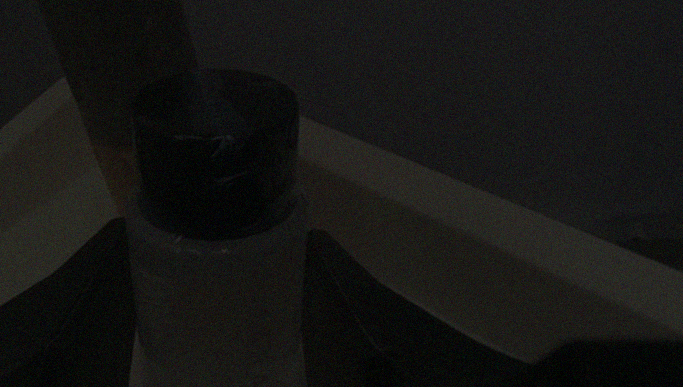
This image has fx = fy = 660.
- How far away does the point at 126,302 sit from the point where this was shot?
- 11.9 centimeters.
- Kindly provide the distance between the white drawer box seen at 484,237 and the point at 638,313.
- 3.6 centimeters.
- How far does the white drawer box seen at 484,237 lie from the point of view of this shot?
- 17.1 centimeters.
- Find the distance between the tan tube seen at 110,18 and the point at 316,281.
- 6.7 centimeters.
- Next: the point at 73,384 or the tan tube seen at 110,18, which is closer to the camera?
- The point at 73,384.
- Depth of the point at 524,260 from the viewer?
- 16.6 centimeters.
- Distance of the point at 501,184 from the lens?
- 53.9 centimeters.
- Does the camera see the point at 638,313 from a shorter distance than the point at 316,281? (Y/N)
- N.
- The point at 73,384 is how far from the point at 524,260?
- 11.6 centimeters.
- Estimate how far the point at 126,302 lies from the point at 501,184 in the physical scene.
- 45.1 centimeters.
